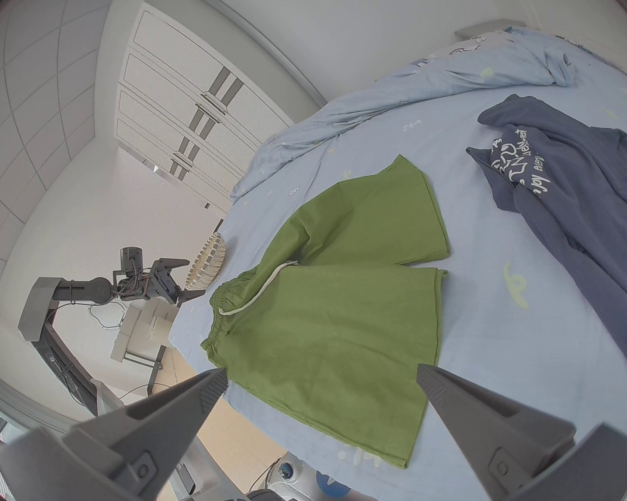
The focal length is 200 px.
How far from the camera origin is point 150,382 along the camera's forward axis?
2.18 m

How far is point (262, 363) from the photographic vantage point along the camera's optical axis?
11.93 inches

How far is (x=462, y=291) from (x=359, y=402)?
0.544 ft

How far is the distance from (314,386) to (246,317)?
0.805 ft

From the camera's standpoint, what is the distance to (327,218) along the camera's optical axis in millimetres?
376

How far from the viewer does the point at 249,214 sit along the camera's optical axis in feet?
2.94

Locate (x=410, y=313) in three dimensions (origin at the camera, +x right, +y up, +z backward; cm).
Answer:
(10.8, -6.9, -20.6)

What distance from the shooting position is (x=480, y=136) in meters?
0.27

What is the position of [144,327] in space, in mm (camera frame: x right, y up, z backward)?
(-2462, -1043, -2281)

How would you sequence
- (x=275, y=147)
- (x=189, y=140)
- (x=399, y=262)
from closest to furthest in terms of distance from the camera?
(x=399, y=262)
(x=275, y=147)
(x=189, y=140)

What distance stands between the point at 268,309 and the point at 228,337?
0.492ft

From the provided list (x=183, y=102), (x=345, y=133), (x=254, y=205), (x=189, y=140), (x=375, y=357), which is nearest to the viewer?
(x=375, y=357)

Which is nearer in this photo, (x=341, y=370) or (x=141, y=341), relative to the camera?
(x=341, y=370)

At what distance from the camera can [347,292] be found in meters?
0.27

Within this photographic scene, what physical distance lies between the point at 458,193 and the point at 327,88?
1.74 metres

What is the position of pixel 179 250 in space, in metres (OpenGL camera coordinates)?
(-2.384, 0.045, -3.226)

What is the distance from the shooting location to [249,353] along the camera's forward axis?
0.33 m

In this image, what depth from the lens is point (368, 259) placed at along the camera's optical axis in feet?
0.98

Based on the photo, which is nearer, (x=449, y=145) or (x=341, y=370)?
(x=341, y=370)

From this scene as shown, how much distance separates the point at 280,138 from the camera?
43.73 inches

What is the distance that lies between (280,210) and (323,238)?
1.109 feet

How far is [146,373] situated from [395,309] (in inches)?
145.38

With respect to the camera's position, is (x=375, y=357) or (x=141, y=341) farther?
(x=141, y=341)
